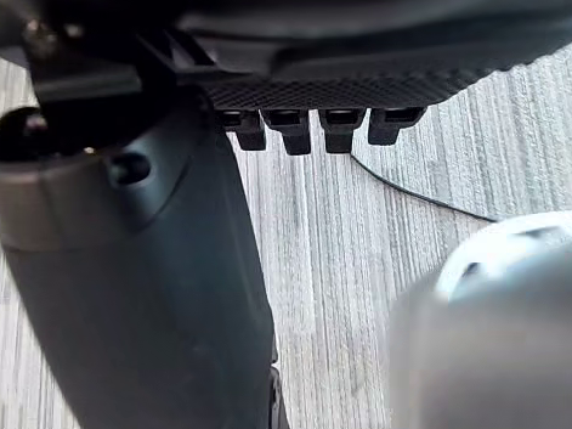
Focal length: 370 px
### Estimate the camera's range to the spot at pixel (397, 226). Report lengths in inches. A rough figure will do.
about 24 inches

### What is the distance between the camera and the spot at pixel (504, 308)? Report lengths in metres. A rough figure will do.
about 0.12 metres

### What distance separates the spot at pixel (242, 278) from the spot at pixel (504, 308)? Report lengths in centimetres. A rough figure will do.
about 10 centimetres

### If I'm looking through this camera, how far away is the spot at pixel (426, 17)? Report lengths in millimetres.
about 46 millimetres

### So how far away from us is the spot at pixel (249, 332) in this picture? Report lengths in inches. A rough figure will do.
about 3 inches

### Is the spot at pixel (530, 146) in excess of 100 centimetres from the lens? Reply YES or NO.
NO

